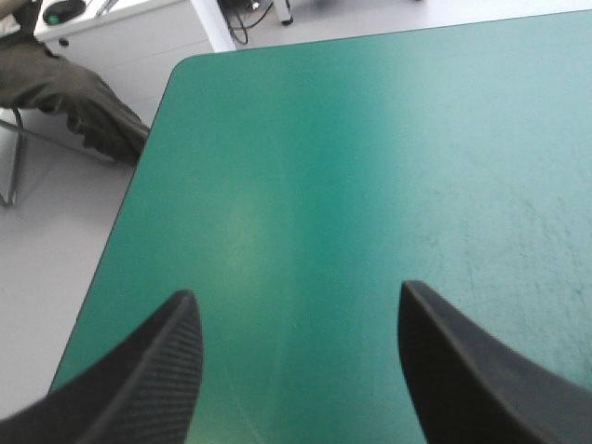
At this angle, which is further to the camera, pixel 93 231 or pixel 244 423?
pixel 93 231

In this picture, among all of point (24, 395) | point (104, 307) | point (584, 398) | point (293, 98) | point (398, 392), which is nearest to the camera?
point (584, 398)

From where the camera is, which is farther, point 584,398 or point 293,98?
point 293,98

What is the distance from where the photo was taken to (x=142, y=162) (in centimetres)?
52.9

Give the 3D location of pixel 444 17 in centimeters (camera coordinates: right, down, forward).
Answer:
(55.2, -76.4, 169.6)

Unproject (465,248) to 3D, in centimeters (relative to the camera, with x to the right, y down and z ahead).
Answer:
(14.2, 2.2, 39.1)

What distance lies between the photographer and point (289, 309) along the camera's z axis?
395 mm

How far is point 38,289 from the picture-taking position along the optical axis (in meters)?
1.517

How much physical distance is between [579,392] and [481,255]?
33.3cm

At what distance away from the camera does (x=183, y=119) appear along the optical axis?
1.815 feet

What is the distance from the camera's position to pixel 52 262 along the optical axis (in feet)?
5.144

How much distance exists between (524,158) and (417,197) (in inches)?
4.08

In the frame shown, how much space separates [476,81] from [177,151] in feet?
1.104

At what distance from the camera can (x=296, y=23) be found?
188.3cm

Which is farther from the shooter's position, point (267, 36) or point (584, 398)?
point (267, 36)

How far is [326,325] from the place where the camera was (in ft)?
1.250

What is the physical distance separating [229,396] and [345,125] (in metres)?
0.291

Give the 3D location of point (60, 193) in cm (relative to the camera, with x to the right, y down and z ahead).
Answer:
(-88.8, -11.0, 173.6)

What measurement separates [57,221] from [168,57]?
79.7cm

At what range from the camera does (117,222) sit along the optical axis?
0.488m

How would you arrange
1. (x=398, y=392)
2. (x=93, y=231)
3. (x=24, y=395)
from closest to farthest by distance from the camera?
(x=398, y=392), (x=24, y=395), (x=93, y=231)

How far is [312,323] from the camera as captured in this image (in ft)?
1.261

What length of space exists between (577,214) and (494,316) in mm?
117
